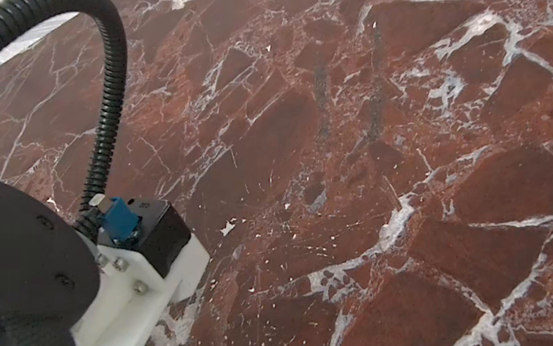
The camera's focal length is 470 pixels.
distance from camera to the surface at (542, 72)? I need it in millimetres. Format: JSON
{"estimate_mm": 298}

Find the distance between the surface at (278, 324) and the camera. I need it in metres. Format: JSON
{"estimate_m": 0.314}

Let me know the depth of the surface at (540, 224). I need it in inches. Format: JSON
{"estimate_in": 10.2}

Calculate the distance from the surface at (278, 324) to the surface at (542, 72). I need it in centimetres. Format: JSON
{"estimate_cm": 23.3}

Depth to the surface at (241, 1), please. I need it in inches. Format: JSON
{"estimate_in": 19.5}

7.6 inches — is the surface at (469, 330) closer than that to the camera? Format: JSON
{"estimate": false}

